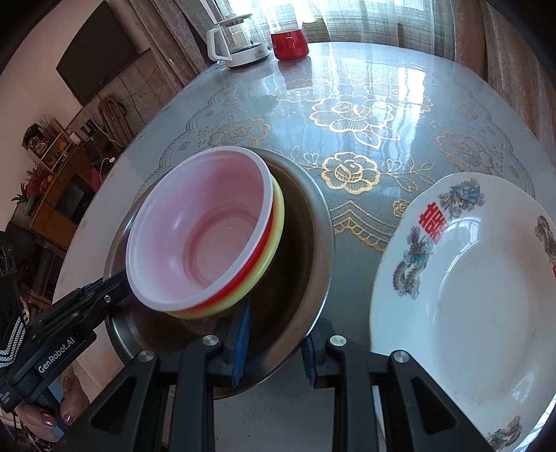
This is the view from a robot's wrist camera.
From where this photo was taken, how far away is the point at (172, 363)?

6.5 cm

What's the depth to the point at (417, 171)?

16.3 cm

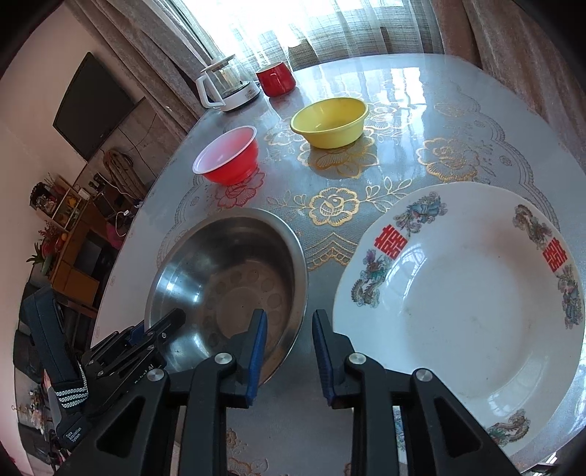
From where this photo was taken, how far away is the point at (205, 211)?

32.8 cm

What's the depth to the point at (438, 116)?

24.2 cm

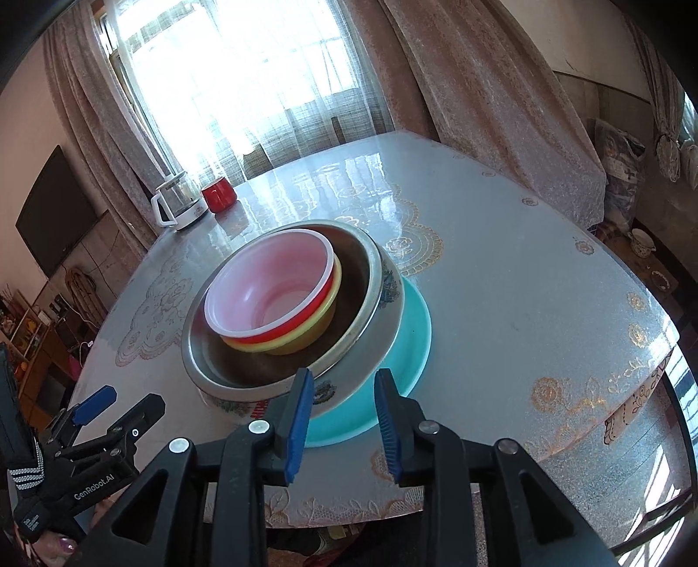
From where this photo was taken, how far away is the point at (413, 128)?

85.7 cm

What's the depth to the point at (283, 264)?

23.8 cm

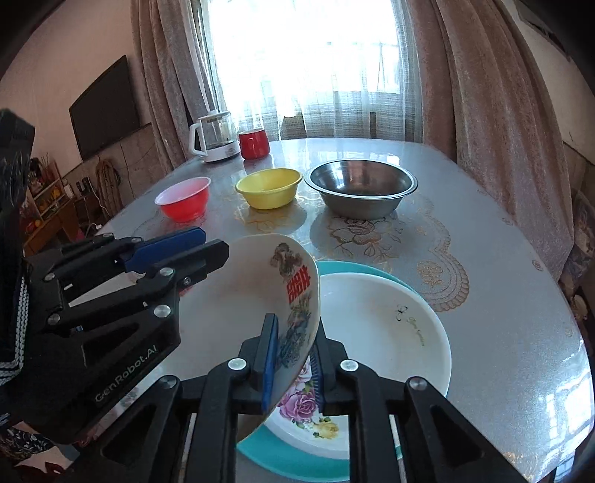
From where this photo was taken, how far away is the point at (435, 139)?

72.5 cm

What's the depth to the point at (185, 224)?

37.7 cm

